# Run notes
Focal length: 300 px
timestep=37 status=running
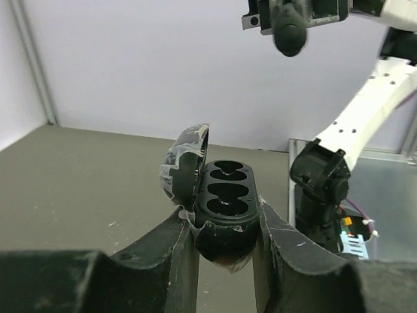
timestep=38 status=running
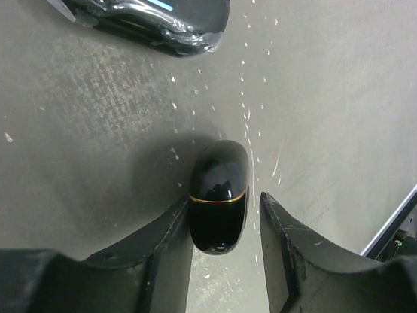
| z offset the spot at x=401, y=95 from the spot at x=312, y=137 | 7.5 cm |
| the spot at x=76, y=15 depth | 9.1 cm |
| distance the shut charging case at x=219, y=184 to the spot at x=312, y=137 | 11.2 cm |
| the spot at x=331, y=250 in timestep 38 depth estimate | 7.7 cm |
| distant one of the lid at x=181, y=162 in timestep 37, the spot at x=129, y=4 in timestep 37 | the spot at x=129, y=4 in timestep 37 |
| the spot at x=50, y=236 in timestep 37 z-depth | 51.0 cm |
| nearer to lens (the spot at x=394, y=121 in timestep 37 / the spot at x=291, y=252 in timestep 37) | the spot at x=291, y=252 in timestep 37 |
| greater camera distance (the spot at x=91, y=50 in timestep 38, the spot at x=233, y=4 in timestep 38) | the spot at x=233, y=4 in timestep 38 |
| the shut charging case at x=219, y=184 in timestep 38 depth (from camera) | 12.2 cm |
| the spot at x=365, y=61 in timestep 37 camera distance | 66.2 cm |
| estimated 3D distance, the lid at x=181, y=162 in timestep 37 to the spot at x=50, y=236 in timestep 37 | 49.1 cm |
